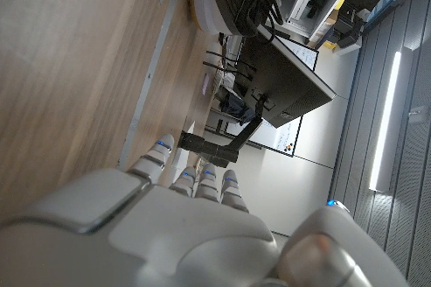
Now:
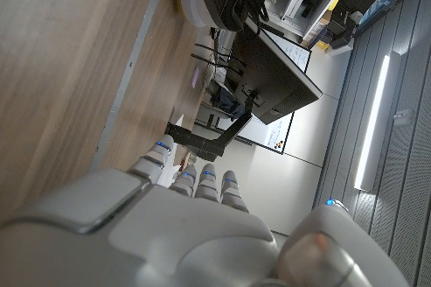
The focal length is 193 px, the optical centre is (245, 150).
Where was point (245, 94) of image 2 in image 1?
[254, 99]
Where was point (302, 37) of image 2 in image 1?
[308, 38]
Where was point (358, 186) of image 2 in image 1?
[373, 187]
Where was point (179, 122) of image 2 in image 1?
[191, 130]
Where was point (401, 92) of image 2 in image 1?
[415, 88]
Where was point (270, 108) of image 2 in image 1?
[281, 111]
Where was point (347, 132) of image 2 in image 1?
[359, 132]
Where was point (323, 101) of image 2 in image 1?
[333, 101]
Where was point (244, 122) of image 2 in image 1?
[255, 126]
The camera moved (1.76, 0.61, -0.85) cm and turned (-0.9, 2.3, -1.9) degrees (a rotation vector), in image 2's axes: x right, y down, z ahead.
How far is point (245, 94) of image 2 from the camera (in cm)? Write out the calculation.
In image 1: (254, 99)
Lens distortion: small, but non-square pixels can throw off triangulation
Depth ~ 102.2 cm
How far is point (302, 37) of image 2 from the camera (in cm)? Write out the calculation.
In image 1: (308, 38)
Lens distortion: small, but non-square pixels can throw off triangulation
Depth ~ 234.9 cm
